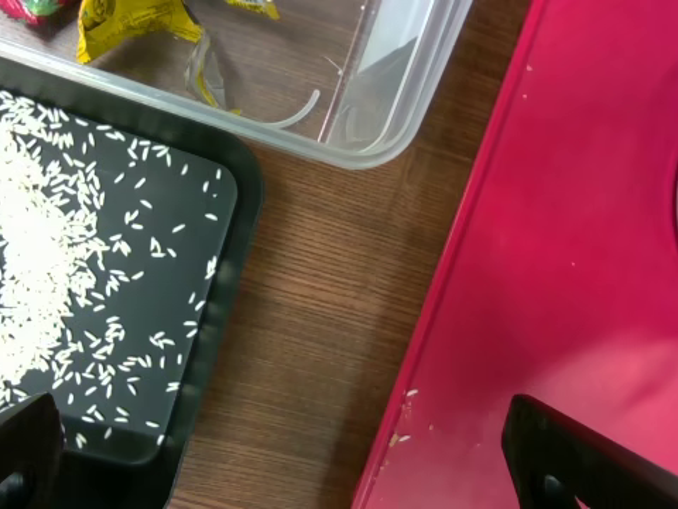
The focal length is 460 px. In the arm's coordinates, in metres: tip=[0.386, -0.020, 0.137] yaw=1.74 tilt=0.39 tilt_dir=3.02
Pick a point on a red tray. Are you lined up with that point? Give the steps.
Red tray: at (572, 318)
Spot straight below the gripper: (251, 297)
Offset right in the picture ≈ 0.185 m
Offset up in the picture ≈ -0.015 m
Picture right, in the arm's axes = (cos(yaw), sin(yaw)) = (cos(1.74), sin(1.74)) = (-0.168, 0.986)
Picture up, in the arm's axes = (-sin(yaw), cos(yaw)) = (-0.986, -0.168)
Move = offset right * picture right + offset up * picture up = 0.185 * (-0.168, 0.986) + (-0.015) * (-0.986, -0.168) = (-0.016, 0.185) m
Goal = tip + move = (0.386, -0.020) + (-0.016, 0.185) = (0.370, 0.165) m
Distance to move = sqrt((-0.016)^2 + 0.185^2) = 0.186 m
Lined up (within 0.02 m)? 0.186 >= 0.02, so no
